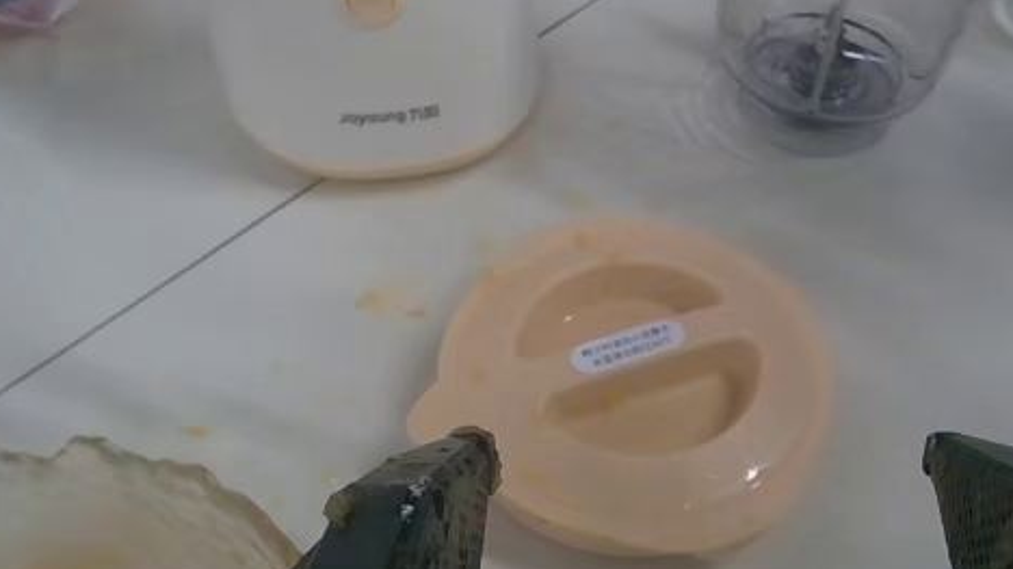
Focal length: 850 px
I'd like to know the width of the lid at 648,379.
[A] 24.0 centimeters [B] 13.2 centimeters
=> B
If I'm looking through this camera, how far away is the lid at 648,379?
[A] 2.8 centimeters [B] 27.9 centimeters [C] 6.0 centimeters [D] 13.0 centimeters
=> B
